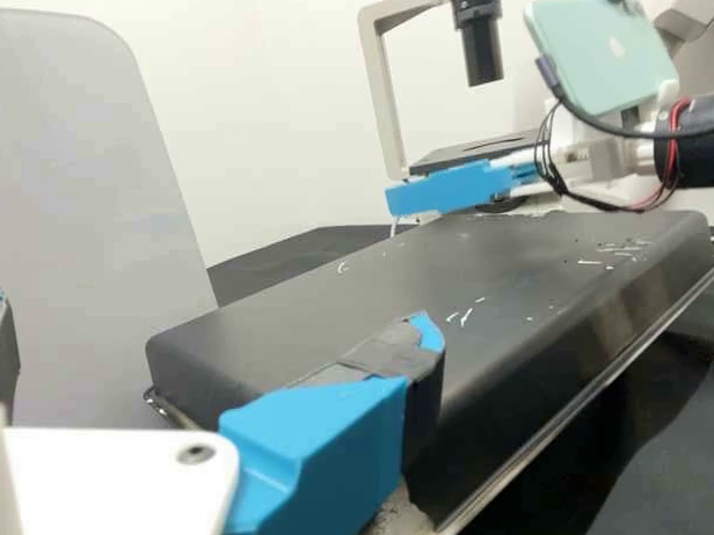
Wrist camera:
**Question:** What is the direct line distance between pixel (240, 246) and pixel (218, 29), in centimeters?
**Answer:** 46.5 centimetres

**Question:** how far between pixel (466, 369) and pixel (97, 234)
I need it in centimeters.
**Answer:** 27.9 centimetres

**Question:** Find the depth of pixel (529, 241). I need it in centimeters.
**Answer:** 38.5 centimetres

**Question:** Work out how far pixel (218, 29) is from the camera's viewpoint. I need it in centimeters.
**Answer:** 112.2 centimetres

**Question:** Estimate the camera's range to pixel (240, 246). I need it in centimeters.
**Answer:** 117.4 centimetres

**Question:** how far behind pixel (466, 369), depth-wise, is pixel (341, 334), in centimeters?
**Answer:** 7.2 centimetres

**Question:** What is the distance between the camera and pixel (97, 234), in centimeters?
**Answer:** 36.7 centimetres

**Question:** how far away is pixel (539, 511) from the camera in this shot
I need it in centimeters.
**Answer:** 25.2 centimetres

